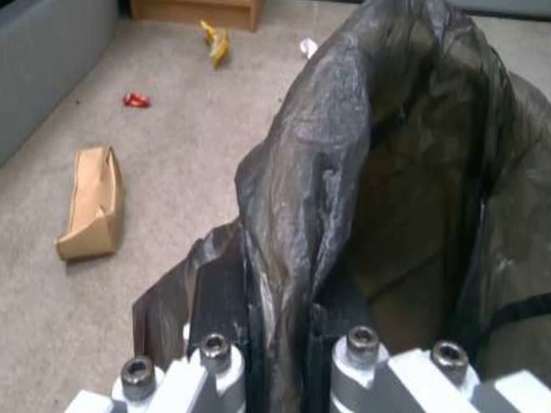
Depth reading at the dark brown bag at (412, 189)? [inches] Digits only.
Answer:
7.5
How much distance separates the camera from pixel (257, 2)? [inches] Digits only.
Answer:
50.5
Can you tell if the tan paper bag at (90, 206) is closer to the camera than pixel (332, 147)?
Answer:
no
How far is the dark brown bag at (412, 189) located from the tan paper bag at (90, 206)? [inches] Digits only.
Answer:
21.7
